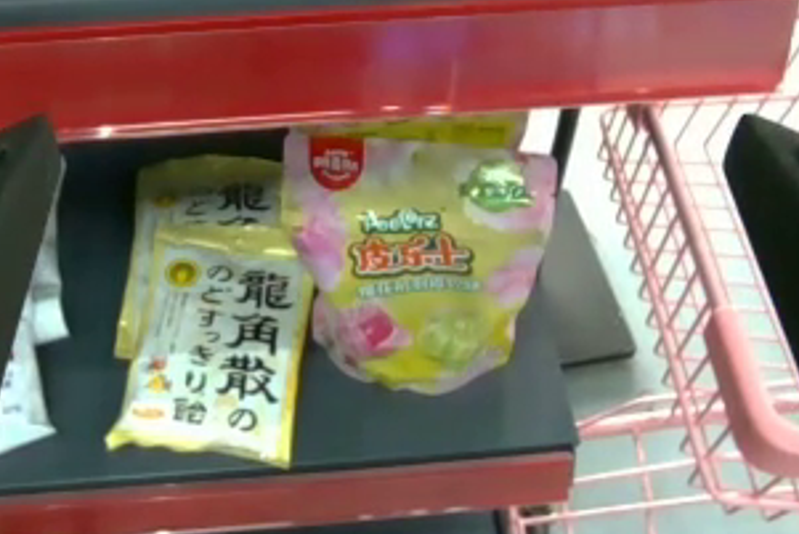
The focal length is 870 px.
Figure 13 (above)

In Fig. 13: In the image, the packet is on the left.
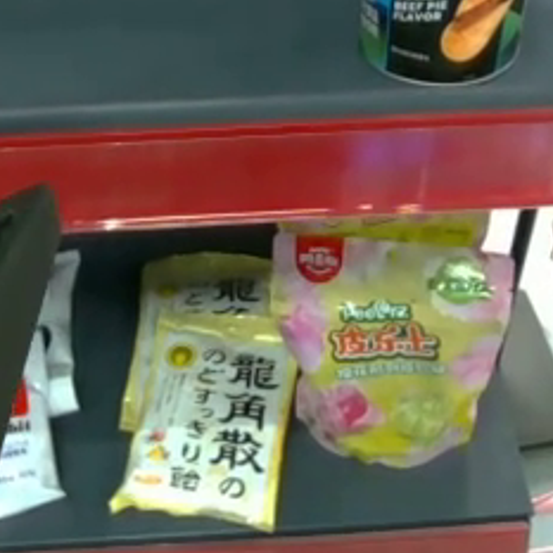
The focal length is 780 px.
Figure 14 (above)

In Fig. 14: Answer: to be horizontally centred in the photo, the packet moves left.
